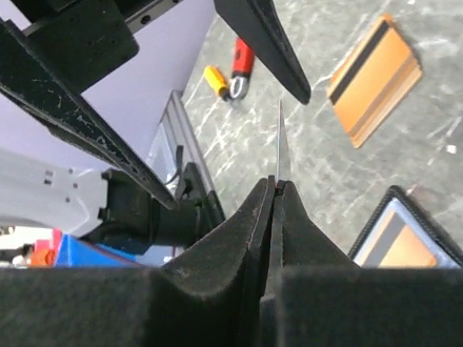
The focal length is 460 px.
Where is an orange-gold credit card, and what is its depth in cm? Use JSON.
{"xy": [376, 76], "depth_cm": 36.6}
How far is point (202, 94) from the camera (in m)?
0.70
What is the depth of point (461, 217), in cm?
28.8
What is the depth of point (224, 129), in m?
0.61
